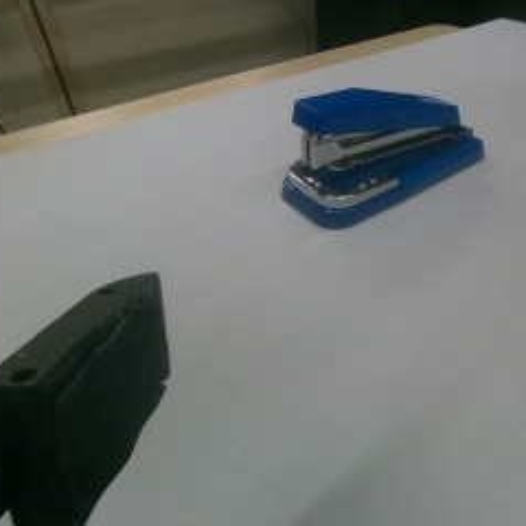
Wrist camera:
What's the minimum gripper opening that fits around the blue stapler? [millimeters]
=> 68 millimeters.
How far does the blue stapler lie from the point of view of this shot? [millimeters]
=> 275 millimeters.
